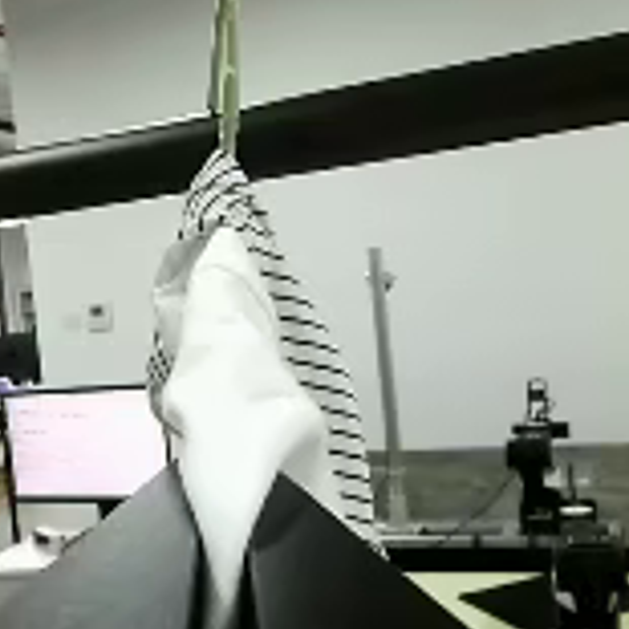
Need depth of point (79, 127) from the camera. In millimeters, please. 4873 mm
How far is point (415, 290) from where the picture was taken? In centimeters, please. 442.7 cm
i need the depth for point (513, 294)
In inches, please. 171.1 in
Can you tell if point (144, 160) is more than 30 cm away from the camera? yes
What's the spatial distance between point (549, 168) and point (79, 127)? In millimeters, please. 2370 mm
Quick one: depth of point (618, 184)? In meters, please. 4.271 m
